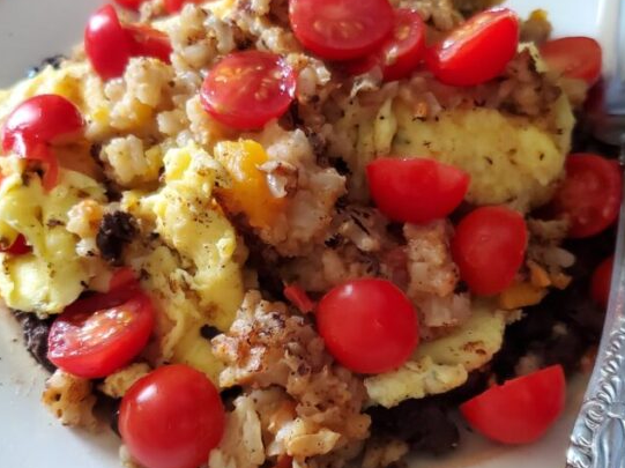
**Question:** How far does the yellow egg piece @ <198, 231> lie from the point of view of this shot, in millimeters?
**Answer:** I'd estimate 347 mm.

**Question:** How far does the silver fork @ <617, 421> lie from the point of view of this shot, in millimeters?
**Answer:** I'd estimate 318 mm.

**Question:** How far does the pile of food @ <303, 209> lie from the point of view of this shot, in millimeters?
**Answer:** I'd estimate 351 mm.

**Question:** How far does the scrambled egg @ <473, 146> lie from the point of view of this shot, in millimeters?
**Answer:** I'd estimate 372 mm.

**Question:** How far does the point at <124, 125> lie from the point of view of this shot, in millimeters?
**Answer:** I'd estimate 372 mm.

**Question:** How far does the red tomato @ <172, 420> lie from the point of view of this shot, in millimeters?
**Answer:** I'd estimate 327 mm.

